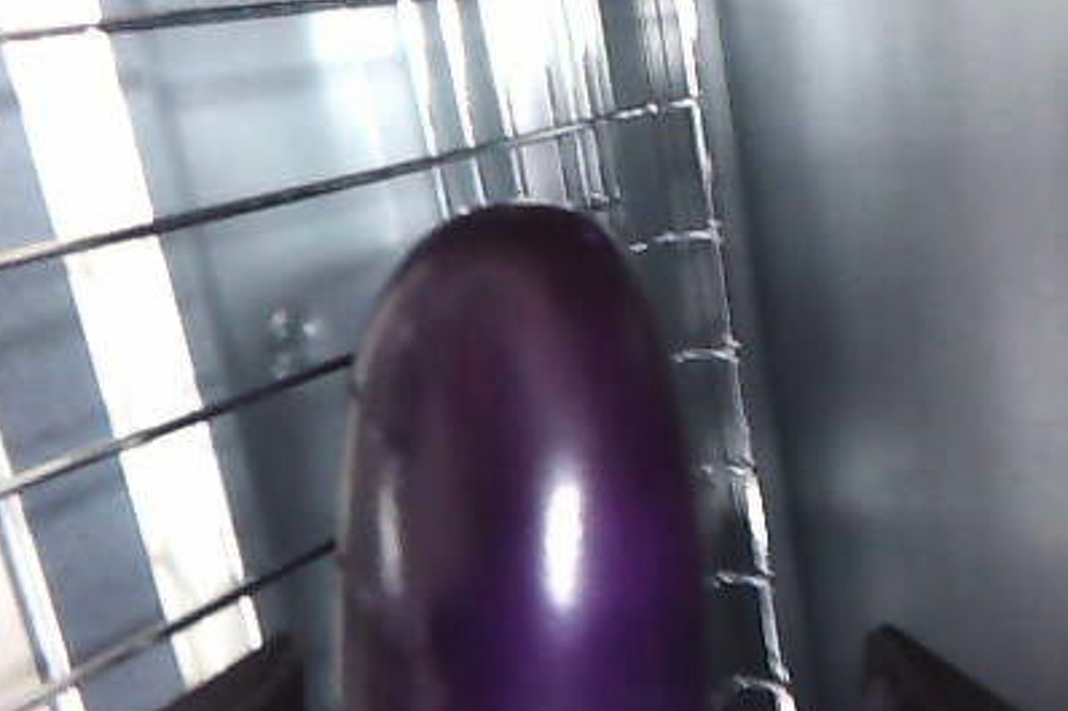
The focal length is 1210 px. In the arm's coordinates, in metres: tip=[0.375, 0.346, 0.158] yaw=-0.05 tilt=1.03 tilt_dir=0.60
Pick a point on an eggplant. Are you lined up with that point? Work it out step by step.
Eggplant: at (521, 680)
Going straight down, the gripper lands at: (591, 670)
Gap right in the picture ≈ -0.012 m
Gap up in the picture ≈ -0.001 m
Picture right, in the arm's axes = (cos(yaw), sin(yaw)) = (cos(-0.05), sin(-0.05)) = (0.999, -0.050)
Picture up, in the arm's axes = (-sin(yaw), cos(yaw)) = (0.050, 0.999)
Move = gap right × picture right + gap up × picture up = -0.012 × (0.999, -0.050) + (-0.001) × (0.050, 0.999) = (-0.012, 0.000) m
Goal = tip + move = (0.375, 0.346) + (-0.012, 0.000) = (0.363, 0.346) m
Distance to move = √((-0.012)² + 0.000²) = 0.012 m
Lined up (within 0.02 m)? 0.012 < 0.02, so yes
